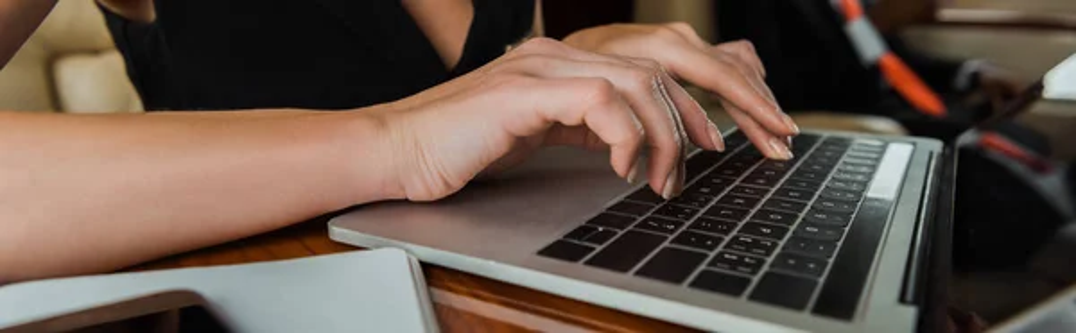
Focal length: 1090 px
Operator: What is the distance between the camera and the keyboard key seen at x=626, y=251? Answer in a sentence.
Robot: Relative to the camera, the keyboard key seen at x=626, y=251 sits at a depth of 41.5 centimeters.
